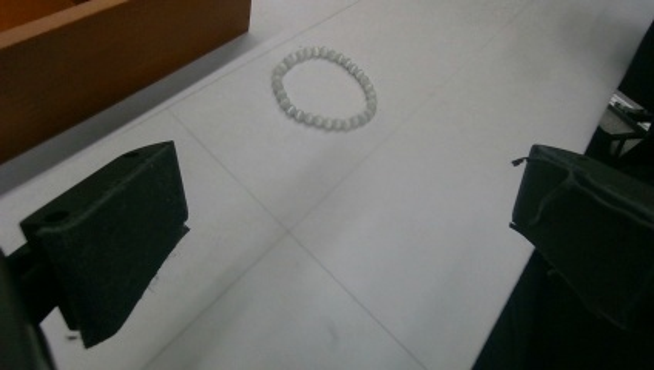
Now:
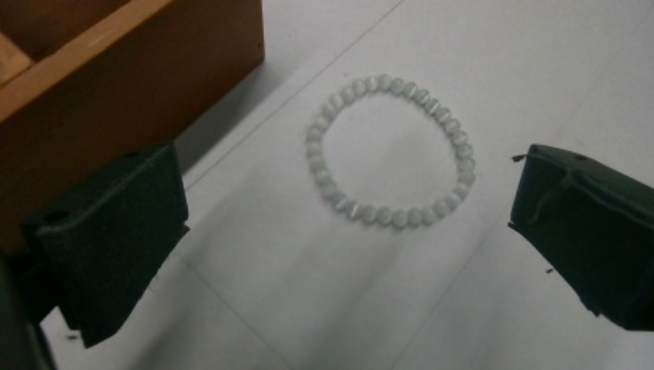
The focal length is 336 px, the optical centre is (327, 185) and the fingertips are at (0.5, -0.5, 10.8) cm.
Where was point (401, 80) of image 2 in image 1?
[334, 51]
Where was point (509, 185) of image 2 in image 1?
[398, 118]
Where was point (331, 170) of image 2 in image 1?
[286, 91]
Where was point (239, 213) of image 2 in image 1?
[225, 109]
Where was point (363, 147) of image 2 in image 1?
[308, 84]
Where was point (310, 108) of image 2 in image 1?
[276, 60]
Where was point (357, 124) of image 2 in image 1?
[305, 73]
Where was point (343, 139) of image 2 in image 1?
[295, 80]
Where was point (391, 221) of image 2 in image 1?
[321, 124]
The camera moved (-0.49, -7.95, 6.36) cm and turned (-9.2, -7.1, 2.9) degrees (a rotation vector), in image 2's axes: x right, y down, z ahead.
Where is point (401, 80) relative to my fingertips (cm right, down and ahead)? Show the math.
In image 1: (334, 51)
Lens distortion: small
Corrected for the turn = (334, 51) rotated by (9.2, 7.1, -2.9) degrees = (369, -19)
Parallax in y = -19 - 80 = -99 px
Pixels from centre = -19 - 185 = -204 px
Depth = (focal length × move down - pixels from centre × move ahead) / parallax = (336 × (-7.95) - (-204) × 6.36) / (-99) = (-2671.2 - (-1297.44)) / (-99) = -1373.76 / (-99) = 13.9 cm
Right of the camera = (x - centre x) × depth / focal length = (401 - 327) × 13.9 / 336 = 3.1 cm
Down from the camera = (y - centre y) × depth / focal length = (80 - 185) × 13.9 / 336 = -4.3 cm
From the fingertips = (right, down, depth) - fingertips = (3.1, -4.3, 13.9) - (0.5, -0.5, 10.8) = (2.6, -3.8, 3.1) cm
Between the fingers? no
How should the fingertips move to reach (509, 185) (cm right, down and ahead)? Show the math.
In image 1: (398, 118)
Lens distortion: small
Corrected for the turn = (398, 118) rotated by (9.2, 7.1, -2.9) degrees = (442, 51)
Parallax in y = 51 - 185 = -134 px
Pixels from centre = 51 - 185 = -134 px
Depth = (focal length × move down - pixels from centre × move ahead) / parallax = (336 × (-7.95) - (-134) × 6.36) / (-134) = (-2671.2 - (-852.24)) / (-134) = -1818.96 / (-134) = 13.6 cm
Right of the camera = (x - centre x) × depth / focal length = (509 - 327) × 13.6 / 336 = 7.4 cm
Down from the camera = (y - centre y) × depth / focal length = (185 - 185) × 13.6 / 336 = 0.0 cm
From the fingertips = (right, down, depth) - fingertips = (7.4, 0.0, 13.6) - (0.5, -0.5, 10.8) = (6.9, 0.5, 2.8) cm
Between the fingers? no
